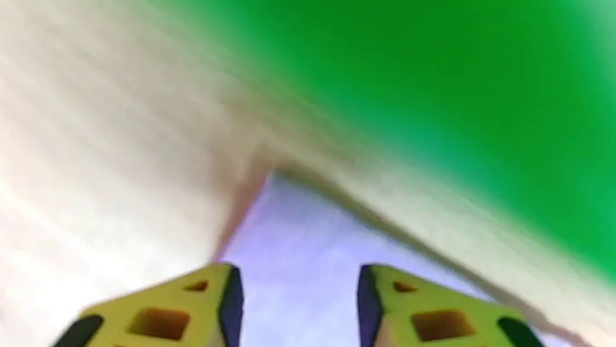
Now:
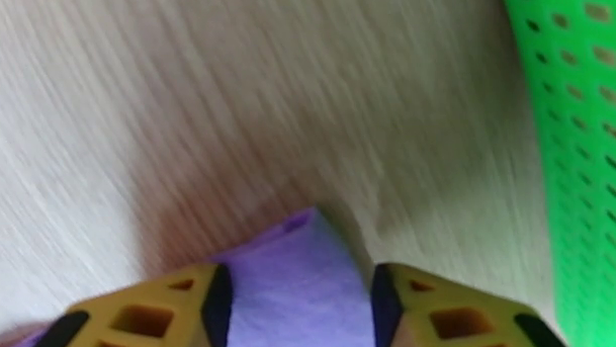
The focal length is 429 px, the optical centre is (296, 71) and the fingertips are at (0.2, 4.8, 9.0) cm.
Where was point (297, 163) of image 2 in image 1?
[246, 142]
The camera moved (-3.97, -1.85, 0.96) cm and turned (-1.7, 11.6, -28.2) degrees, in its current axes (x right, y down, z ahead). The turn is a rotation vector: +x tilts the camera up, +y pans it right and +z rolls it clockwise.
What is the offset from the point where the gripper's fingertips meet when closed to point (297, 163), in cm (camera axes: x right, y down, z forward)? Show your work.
In image 1: (246, 142)
Lens distortion: small
Corrected for the turn = (246, 142) rotated by (1.7, -11.6, 28.2) degrees = (132, 78)
Disparity in x = 132 - 297 = -165 px
Pixels from centre = 132 - 296 = -164 px
Depth = (focal length × move right - pixels from centre × move ahead) / disparity = (429 × (-3.97) - (-164) × 0.96) / (-165) = (-1703.13 - (-157.44)) / (-165) = -1545.69 / (-165) = 9.4 cm
Right of the camera = (x - centre x) × depth / focal length = (297 - 296) × 9.4 / 429 = 0.0 cm
Down from the camera = (y - centre y) × depth / focal length = (163 - 71) × 9.4 / 429 = 2.0 cm
From the fingertips = (right, down, depth) - fingertips = (0.0, 2.0, 9.4) - (0.2, 4.8, 9.0) = (-0.2, -2.8, 0.4) cm
Would closing now pinch that exact spot? no
